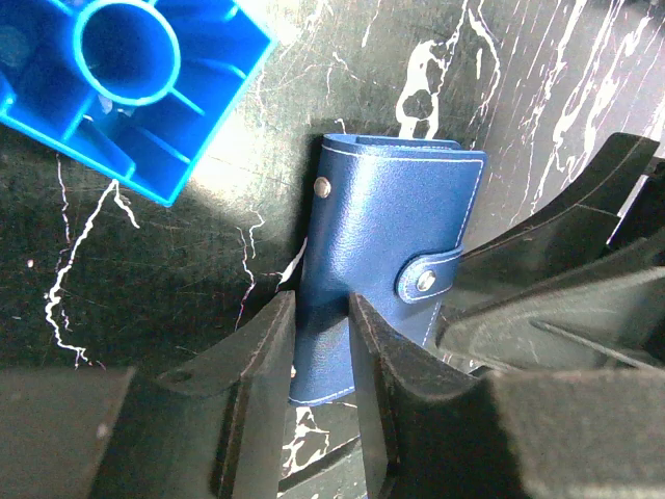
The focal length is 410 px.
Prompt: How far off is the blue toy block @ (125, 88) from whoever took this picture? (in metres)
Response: Somewhere near 0.058 m.

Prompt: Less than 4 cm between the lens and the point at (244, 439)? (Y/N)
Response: N

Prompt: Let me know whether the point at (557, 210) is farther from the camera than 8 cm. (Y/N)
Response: Y

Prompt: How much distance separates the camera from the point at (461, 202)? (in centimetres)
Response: Its depth is about 15.9 cm.

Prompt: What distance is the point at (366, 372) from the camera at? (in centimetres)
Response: The point at (366, 372) sits about 9.2 cm away.

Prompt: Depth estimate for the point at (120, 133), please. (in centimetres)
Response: 7.9 cm from the camera.

